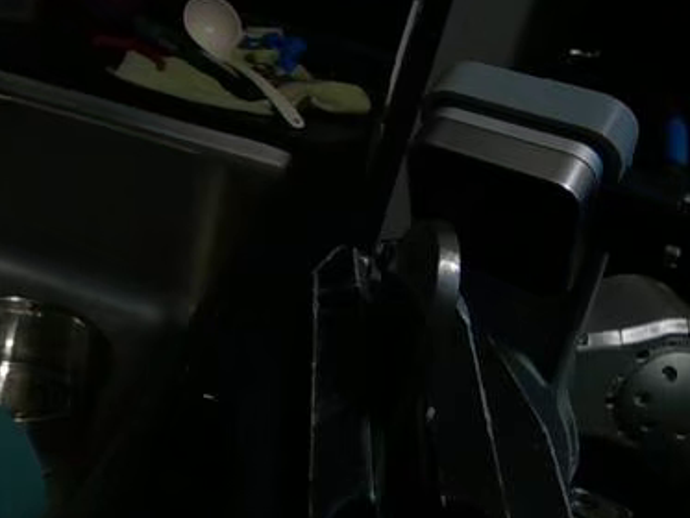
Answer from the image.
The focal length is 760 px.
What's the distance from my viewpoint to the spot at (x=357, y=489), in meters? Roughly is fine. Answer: 0.07
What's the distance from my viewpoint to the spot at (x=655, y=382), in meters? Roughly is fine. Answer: 0.27
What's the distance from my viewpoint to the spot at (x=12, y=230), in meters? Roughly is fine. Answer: 0.71
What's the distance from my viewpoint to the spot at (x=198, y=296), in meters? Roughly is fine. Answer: 0.72
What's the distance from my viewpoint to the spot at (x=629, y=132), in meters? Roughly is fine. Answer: 0.16
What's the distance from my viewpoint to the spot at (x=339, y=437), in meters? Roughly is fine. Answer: 0.07
